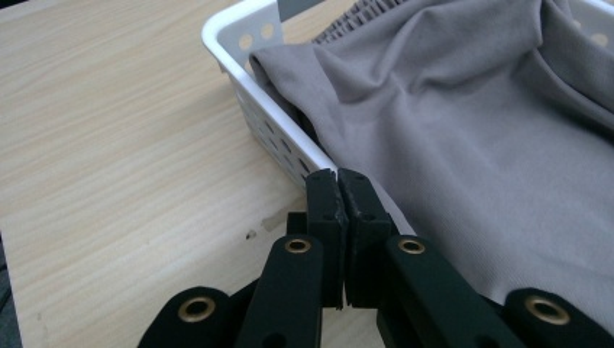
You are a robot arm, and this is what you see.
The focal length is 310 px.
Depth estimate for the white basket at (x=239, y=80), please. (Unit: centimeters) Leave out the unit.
11.7

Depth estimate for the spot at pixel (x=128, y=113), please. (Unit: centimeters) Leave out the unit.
22.2

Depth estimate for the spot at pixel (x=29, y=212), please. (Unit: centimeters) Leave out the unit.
18.6

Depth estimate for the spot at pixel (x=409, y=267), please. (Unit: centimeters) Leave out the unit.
6.4

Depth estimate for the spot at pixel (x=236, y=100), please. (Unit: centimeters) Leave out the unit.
22.5

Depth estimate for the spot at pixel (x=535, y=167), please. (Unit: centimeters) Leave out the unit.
17.3

